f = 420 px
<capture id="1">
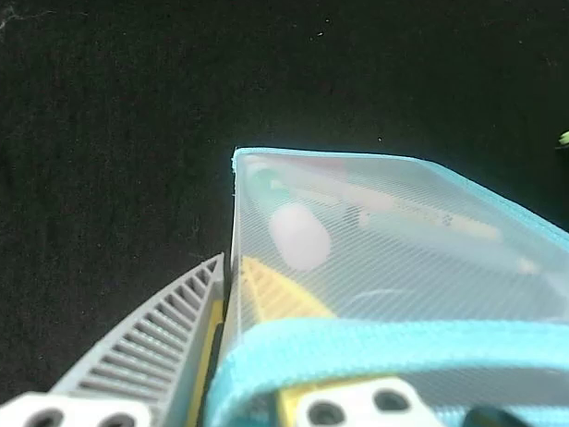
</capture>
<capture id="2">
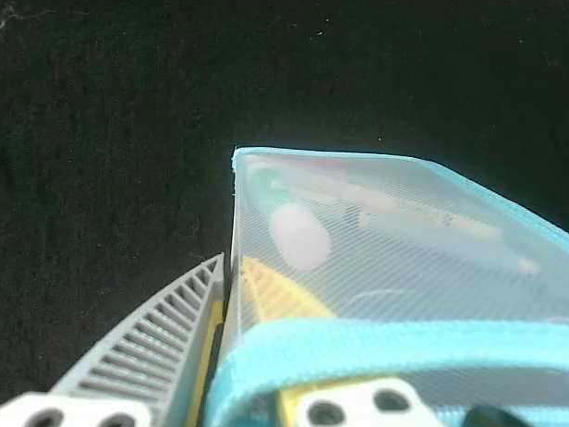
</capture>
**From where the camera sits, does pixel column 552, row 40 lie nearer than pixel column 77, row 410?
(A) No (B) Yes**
A

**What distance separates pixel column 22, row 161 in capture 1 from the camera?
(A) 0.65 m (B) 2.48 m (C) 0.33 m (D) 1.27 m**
C

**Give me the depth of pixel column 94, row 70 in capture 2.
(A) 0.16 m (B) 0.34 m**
B

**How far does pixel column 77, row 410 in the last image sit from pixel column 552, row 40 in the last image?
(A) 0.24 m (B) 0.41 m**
B

